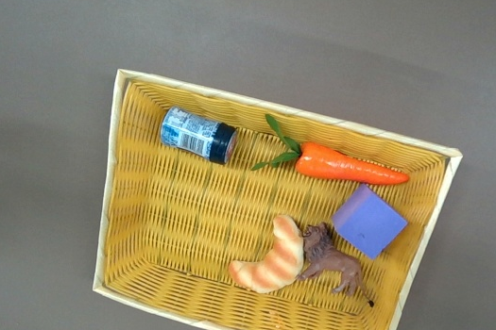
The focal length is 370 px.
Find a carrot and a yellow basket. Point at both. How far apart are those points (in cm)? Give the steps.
Carrot: pixel (320, 161), depth ~ 43.5 cm
Yellow basket: pixel (183, 215), depth ~ 49.5 cm
Difference in the image plane ~ 19.3 cm
Depth difference = 49.5 - 43.5 = 6.0 cm
Total distance = sqrt(difference in the image plane**2 + depth difference**2) = sqrt(19.3**2 + 6.0**2) = 20.2 cm
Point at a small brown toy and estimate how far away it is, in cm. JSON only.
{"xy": [322, 255], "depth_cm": 47.1}
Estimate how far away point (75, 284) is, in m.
0.529
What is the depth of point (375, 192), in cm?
47.5
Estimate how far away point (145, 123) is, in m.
0.439
